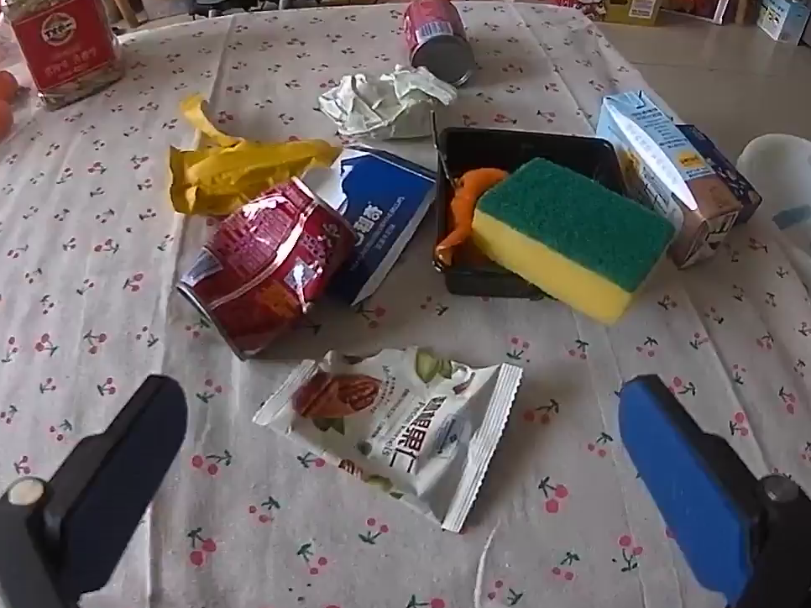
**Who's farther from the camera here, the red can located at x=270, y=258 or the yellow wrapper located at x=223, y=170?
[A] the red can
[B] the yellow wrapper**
[B] the yellow wrapper

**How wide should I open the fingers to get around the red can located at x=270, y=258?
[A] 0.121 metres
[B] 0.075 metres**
[B] 0.075 metres

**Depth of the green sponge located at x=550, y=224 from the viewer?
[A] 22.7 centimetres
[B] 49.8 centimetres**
[A] 22.7 centimetres

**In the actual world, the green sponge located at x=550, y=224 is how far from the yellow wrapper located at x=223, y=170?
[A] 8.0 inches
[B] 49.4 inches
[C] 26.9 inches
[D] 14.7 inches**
[A] 8.0 inches

